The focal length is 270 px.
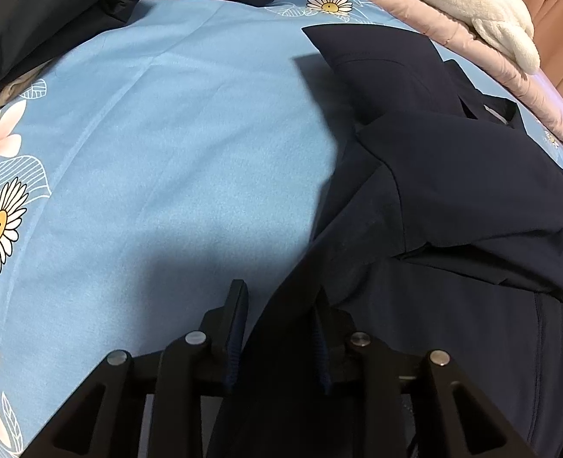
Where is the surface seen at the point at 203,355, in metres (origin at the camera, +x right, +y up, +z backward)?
(-0.024, -0.040, -0.073)

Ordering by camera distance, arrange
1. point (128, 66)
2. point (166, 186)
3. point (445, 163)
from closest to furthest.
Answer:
point (445, 163)
point (166, 186)
point (128, 66)

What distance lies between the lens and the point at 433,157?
0.113 meters

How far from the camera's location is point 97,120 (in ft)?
0.469

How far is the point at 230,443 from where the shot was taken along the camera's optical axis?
83 millimetres

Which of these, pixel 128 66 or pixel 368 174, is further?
pixel 128 66

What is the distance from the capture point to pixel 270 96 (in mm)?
178

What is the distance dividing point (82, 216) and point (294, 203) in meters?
0.120

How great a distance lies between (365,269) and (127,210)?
128 mm

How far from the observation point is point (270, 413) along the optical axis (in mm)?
92

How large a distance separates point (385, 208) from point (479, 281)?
9.5 centimetres

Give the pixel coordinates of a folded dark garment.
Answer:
(46, 14)

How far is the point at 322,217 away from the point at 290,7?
13.02 inches

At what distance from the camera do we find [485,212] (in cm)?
10.6

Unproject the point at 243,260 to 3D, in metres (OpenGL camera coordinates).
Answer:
(-0.018, -0.015, -0.127)

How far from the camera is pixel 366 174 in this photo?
12.4 cm

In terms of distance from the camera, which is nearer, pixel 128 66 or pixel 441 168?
pixel 441 168

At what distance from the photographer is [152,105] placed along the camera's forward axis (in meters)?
0.156
